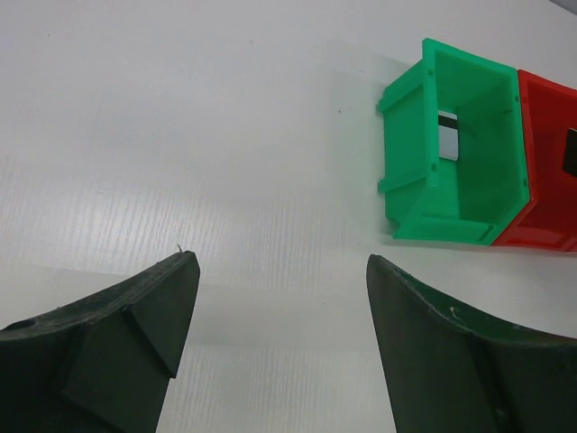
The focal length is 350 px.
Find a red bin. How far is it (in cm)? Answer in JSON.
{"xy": [554, 184], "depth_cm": 42.5}
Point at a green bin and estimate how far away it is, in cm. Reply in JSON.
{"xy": [463, 198], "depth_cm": 39.3}
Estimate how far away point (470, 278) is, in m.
0.393
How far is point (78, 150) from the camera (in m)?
0.272
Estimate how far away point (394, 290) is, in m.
0.107
